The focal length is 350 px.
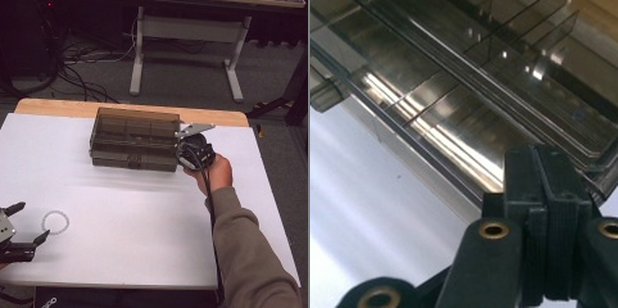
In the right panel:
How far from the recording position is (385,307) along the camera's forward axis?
57 millimetres

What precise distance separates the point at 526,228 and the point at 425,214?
0.139 metres

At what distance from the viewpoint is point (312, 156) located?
0.225 metres

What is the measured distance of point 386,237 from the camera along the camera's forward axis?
0.202 meters

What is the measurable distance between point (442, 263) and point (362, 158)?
0.082 metres

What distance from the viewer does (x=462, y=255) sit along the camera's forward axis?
64 millimetres

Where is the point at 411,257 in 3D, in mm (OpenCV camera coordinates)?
(-28, 56, 198)

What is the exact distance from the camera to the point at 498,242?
6.7 cm

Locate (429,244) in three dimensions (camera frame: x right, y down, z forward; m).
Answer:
(-0.019, 0.050, 0.201)

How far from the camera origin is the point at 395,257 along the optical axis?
197 millimetres

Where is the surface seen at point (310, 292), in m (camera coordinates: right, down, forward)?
(-0.077, 0.070, 0.188)

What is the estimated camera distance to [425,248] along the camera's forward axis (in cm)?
20.0

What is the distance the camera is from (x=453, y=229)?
0.206 metres

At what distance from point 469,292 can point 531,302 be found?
2.9cm

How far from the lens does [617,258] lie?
61 millimetres

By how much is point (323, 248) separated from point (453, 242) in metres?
0.069
